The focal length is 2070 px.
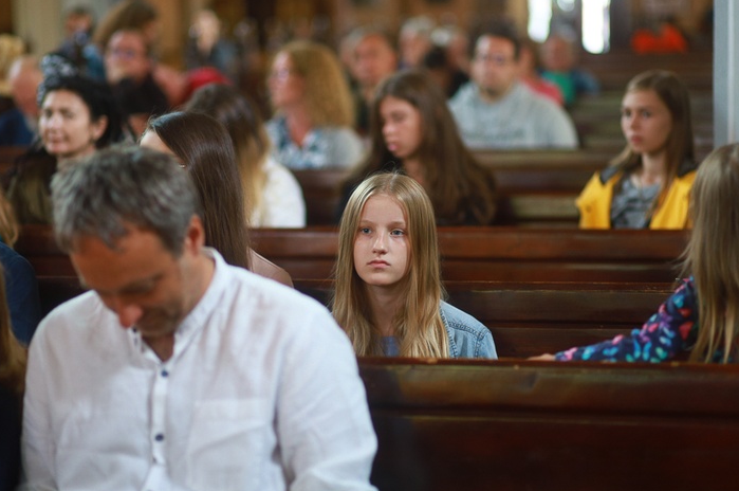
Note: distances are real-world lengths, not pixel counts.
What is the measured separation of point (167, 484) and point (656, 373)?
0.91 meters

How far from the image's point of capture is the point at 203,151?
16.6ft

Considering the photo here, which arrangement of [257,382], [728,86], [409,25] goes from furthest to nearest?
[409,25] > [728,86] > [257,382]

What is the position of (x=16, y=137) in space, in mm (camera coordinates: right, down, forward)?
(-2044, -627, 11986)

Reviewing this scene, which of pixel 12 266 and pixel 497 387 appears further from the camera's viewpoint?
pixel 12 266

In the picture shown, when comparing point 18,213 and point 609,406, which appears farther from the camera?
point 18,213

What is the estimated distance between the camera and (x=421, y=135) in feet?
27.5

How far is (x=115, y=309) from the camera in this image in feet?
10.9

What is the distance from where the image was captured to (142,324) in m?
3.45

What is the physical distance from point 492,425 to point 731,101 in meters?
3.17

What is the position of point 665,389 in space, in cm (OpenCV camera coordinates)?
(54, 26, 376)

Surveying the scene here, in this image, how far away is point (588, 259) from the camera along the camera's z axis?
6.51m

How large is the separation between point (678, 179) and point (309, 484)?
14.5 feet

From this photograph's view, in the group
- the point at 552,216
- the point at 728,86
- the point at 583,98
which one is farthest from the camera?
the point at 583,98

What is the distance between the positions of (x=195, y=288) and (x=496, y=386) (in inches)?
26.5

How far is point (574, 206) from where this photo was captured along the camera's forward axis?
881cm

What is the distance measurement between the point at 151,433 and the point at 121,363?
139 mm

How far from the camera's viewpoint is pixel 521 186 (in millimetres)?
9295

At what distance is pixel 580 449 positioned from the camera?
3.84 metres

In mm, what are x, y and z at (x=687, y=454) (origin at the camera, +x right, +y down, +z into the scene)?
(579, 380, 3775)

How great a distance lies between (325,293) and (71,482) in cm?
213

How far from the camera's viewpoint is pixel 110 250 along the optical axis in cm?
322

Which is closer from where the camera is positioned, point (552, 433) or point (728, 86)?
point (552, 433)
